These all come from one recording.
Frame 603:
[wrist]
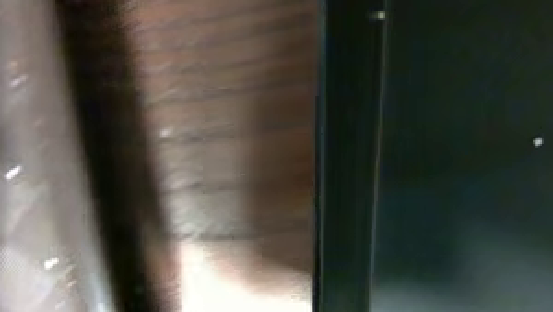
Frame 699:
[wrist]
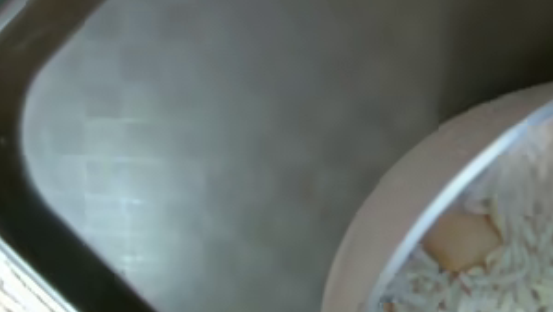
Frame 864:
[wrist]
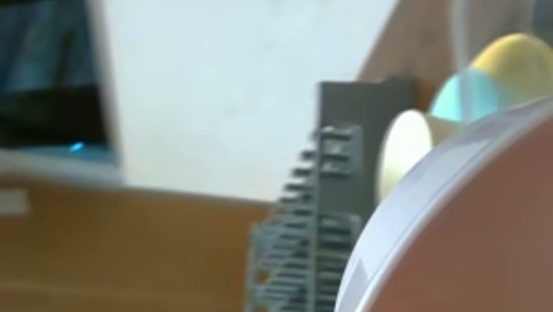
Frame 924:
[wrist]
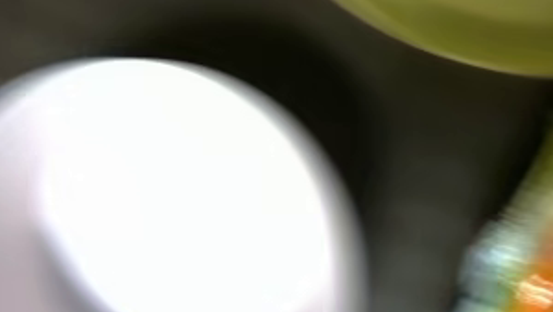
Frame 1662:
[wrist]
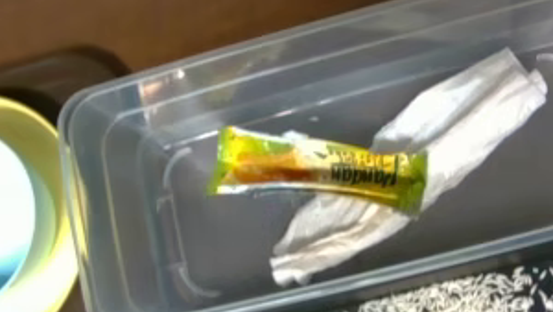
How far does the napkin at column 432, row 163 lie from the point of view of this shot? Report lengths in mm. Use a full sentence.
The photo places the napkin at column 432, row 163 at a depth of 353 mm.
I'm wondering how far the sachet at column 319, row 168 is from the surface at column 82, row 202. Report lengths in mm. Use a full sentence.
Going straight from the surface at column 82, row 202 to the sachet at column 319, row 168 covers 137 mm.
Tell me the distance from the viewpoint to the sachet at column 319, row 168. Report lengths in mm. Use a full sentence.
From where the picture was taken, the sachet at column 319, row 168 is about 365 mm away.
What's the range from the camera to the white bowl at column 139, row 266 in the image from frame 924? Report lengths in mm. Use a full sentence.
The distance from the camera to the white bowl at column 139, row 266 in the image from frame 924 comes out to 211 mm.
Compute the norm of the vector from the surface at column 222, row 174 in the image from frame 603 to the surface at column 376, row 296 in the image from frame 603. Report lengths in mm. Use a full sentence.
The real-world distance between the surface at column 222, row 174 in the image from frame 603 and the surface at column 376, row 296 in the image from frame 603 is approximately 36 mm.
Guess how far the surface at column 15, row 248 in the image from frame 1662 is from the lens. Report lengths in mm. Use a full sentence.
The distance from the camera to the surface at column 15, row 248 in the image from frame 1662 is 416 mm.
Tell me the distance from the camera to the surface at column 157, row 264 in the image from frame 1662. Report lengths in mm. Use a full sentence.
The estimated depth of the surface at column 157, row 264 in the image from frame 1662 from the camera is 383 mm.
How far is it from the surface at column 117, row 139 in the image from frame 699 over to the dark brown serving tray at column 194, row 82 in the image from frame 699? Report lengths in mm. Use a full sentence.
The Euclidean distance from the surface at column 117, row 139 in the image from frame 699 to the dark brown serving tray at column 194, row 82 in the image from frame 699 measures 31 mm.
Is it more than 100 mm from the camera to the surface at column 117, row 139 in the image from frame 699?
yep
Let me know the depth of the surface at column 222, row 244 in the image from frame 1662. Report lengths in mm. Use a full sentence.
The surface at column 222, row 244 in the image from frame 1662 is at a depth of 391 mm.
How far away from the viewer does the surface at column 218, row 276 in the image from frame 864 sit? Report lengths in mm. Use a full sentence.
The surface at column 218, row 276 in the image from frame 864 sits 1186 mm from the camera.
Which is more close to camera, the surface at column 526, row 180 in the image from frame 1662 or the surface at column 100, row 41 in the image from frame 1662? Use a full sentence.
Comparing how far the surface at column 526, row 180 in the image from frame 1662 and the surface at column 100, row 41 in the image from frame 1662 are from the camera, the nearer is the surface at column 526, row 180 in the image from frame 1662.
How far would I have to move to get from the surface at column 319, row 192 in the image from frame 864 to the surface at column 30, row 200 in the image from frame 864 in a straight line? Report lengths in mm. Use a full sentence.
From the surface at column 319, row 192 in the image from frame 864 to the surface at column 30, row 200 in the image from frame 864 it is 830 mm.
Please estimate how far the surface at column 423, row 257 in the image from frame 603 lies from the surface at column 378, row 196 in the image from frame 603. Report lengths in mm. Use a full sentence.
The surface at column 423, row 257 in the image from frame 603 and the surface at column 378, row 196 in the image from frame 603 sit about 14 mm from each other.
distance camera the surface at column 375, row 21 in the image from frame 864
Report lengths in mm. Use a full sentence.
Along the camera's viewing axis, the surface at column 375, row 21 in the image from frame 864 is 757 mm out.
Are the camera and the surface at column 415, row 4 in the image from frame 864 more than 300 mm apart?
yep
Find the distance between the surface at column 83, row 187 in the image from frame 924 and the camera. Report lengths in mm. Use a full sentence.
Judging by eye, the surface at column 83, row 187 in the image from frame 924 is 213 mm from the camera.
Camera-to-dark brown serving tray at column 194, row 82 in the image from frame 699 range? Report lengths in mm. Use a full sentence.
The dark brown serving tray at column 194, row 82 in the image from frame 699 appears at a camera distance of 192 mm.
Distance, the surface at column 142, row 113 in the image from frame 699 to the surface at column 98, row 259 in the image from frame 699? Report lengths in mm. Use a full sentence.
From the surface at column 142, row 113 in the image from frame 699 to the surface at column 98, row 259 in the image from frame 699 it is 52 mm.
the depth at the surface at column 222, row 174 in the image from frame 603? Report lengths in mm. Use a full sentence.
The surface at column 222, row 174 in the image from frame 603 has a depth from the camera of 109 mm.
